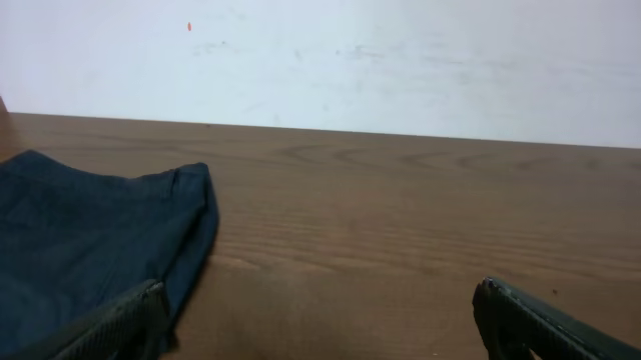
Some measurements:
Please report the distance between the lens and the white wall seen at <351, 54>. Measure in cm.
54.0

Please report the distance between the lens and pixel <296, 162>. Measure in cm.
49.9

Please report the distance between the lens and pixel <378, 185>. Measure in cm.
45.9

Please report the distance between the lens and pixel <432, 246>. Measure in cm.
35.8

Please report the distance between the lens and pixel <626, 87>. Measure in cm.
58.8

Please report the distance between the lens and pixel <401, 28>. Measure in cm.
52.1

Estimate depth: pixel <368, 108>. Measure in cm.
58.9

